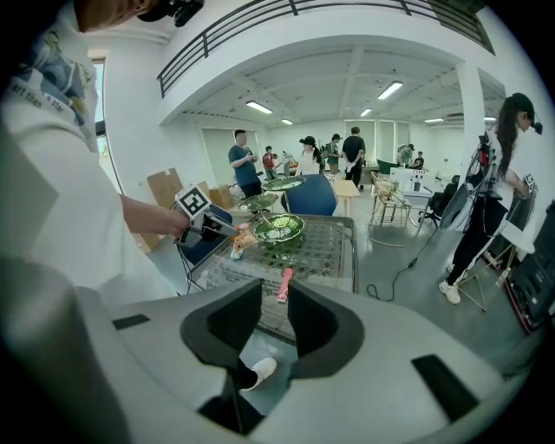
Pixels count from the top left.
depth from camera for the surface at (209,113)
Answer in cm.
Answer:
309.2 cm
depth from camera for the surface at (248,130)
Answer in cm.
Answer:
508.3 cm
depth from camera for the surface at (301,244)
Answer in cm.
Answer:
57.6 cm
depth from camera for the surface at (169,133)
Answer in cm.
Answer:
235.4 cm
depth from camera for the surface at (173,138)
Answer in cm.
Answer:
246.7 cm
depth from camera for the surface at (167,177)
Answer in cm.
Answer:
238.5 cm
